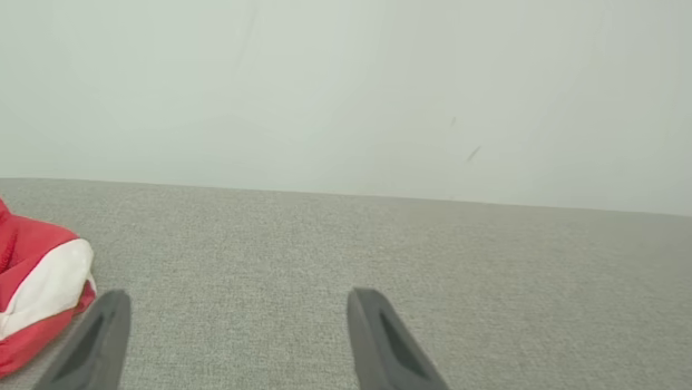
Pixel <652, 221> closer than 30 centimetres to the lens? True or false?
false
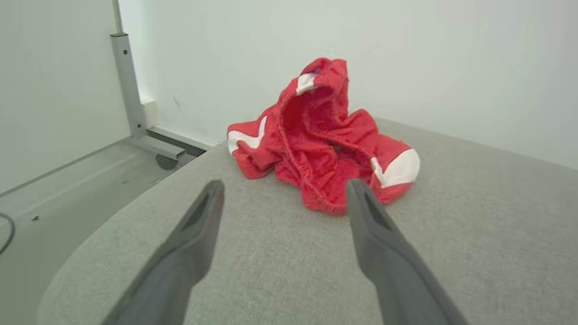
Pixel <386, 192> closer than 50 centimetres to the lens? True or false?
true
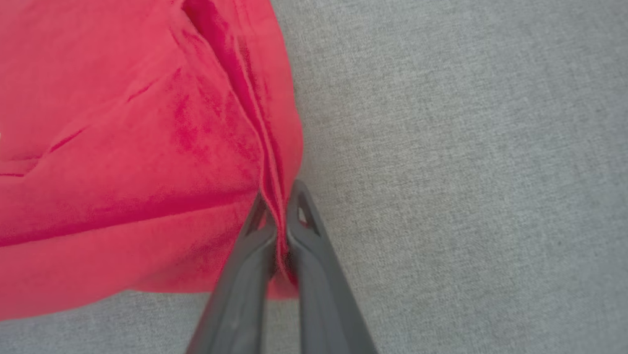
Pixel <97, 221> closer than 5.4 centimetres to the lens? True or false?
false
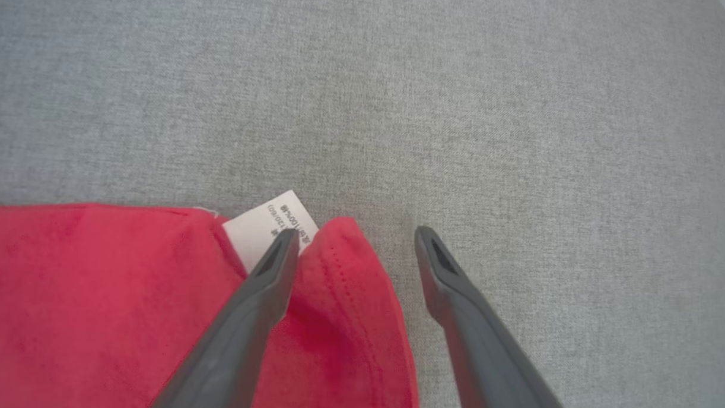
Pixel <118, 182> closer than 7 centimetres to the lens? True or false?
false
